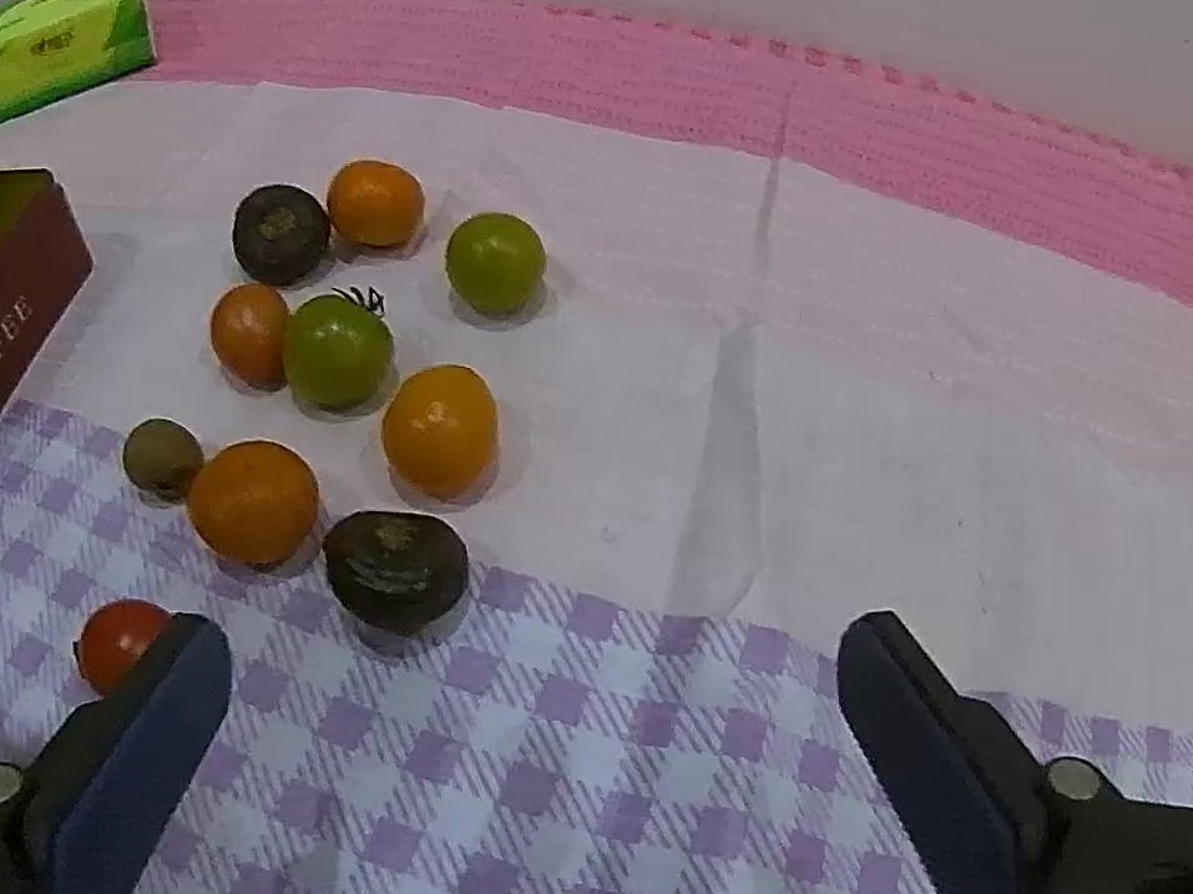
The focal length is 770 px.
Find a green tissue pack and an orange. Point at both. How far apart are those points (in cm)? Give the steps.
Green tissue pack: pixel (79, 34), depth ≈ 39.9 cm
Orange: pixel (439, 428), depth ≈ 21.6 cm
Gap across the image ≈ 37.0 cm
Depth gap = 39.9 − 21.6 = 18.3 cm
Total distance = √(gap across the image² + depth gap²) = √(37.0² + 18.3²) = 41.3 cm
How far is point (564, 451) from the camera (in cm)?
24.4
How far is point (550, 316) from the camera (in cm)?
28.2
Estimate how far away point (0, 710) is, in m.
0.18
